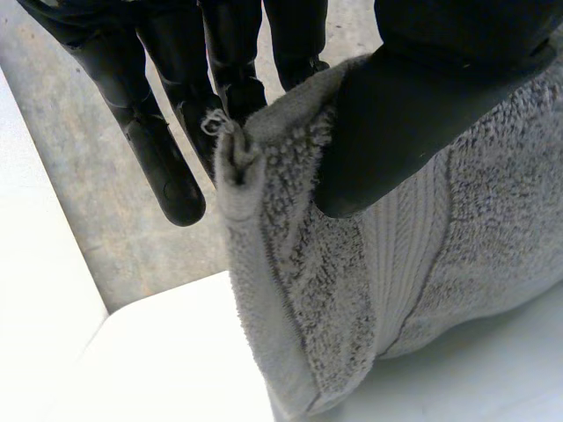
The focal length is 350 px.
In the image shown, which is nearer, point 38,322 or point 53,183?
point 38,322

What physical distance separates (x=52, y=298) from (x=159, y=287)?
219 mm

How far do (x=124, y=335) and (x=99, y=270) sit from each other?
0.596 feet

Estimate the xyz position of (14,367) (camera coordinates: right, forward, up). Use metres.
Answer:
(-0.345, 0.441, -0.197)

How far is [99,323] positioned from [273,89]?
0.583 m

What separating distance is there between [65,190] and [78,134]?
113 mm

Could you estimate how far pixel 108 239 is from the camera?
0.712 metres

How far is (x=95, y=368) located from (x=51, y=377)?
5.6 centimetres

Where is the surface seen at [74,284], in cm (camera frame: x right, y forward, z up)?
(-38.4, 63.3, -13.0)

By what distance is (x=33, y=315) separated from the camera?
50.5 cm

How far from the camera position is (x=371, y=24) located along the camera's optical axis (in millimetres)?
731

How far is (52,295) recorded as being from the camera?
1.840 feet

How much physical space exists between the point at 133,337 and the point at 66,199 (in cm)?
31.5

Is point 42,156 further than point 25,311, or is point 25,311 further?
point 42,156

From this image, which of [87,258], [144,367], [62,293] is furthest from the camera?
[87,258]

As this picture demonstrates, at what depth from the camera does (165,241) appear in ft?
2.405

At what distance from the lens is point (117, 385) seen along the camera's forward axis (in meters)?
0.463

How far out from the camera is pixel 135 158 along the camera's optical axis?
695 mm

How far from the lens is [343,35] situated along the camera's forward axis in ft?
2.376

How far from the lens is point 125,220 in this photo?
711 mm

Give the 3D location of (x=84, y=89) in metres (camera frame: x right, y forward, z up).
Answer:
(-0.379, 0.657, 0.240)

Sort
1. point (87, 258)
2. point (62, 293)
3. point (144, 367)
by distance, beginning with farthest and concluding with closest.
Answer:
point (87, 258) > point (62, 293) > point (144, 367)

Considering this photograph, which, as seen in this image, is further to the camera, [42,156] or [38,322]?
[42,156]
